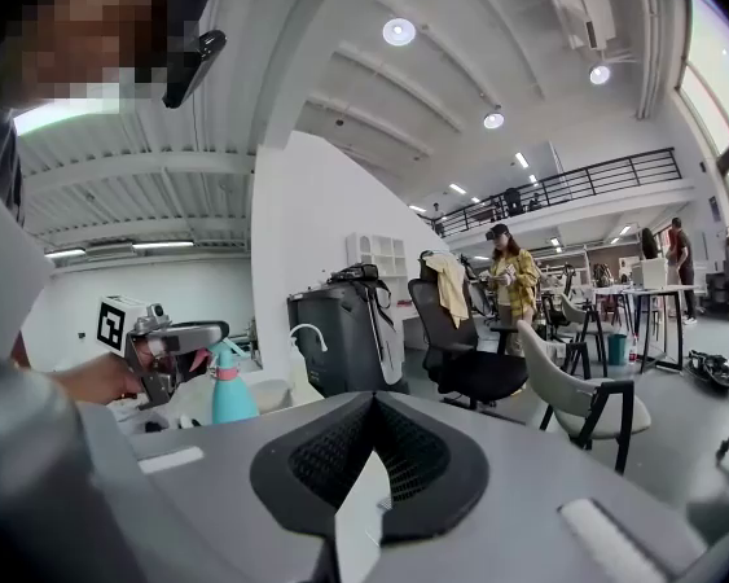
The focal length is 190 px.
1. Order the spot at pixel [383, 307] and the spot at pixel [457, 192] by distance to the camera: which is closest?
The spot at pixel [383, 307]
2. Point to a person, then give the depth in metres.
[521, 288], 1.28 m
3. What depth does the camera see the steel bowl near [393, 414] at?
I don't see any steel bowl in this image.
